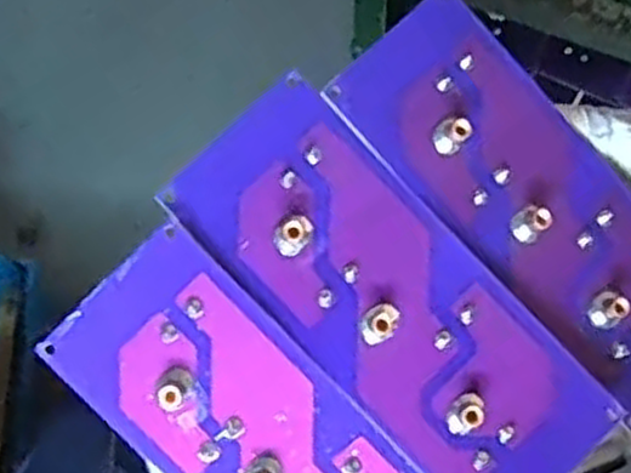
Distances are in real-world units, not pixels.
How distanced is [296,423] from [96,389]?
0.187 ft

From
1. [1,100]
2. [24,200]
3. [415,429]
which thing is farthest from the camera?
[1,100]

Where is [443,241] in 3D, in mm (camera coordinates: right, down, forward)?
(37, 2, 267)

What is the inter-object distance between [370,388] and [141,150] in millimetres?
1373

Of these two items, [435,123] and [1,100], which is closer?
[435,123]

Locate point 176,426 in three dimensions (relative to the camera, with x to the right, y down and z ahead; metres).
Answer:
(-0.039, 0.053, 0.264)

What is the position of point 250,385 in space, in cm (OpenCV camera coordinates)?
(-1.8, 4.2, 26.3)

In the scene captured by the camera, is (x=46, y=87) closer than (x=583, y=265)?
No

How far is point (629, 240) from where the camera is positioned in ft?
0.927

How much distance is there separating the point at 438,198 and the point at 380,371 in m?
0.053

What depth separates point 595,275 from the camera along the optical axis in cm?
27.8

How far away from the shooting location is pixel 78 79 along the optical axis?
5.581 feet

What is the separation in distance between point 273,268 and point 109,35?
5.066 ft

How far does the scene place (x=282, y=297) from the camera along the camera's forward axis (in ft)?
0.865

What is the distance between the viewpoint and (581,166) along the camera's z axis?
282 millimetres

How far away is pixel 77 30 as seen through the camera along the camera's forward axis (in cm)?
173.3

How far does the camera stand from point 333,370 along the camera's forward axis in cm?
26.3

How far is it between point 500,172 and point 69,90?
1525 millimetres

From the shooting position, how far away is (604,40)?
465 mm

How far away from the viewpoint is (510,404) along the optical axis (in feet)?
0.864

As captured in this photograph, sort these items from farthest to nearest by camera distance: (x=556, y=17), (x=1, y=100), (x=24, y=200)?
(x=1, y=100)
(x=24, y=200)
(x=556, y=17)

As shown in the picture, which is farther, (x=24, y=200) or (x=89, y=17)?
(x=89, y=17)

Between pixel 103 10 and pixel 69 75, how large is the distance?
13.9cm
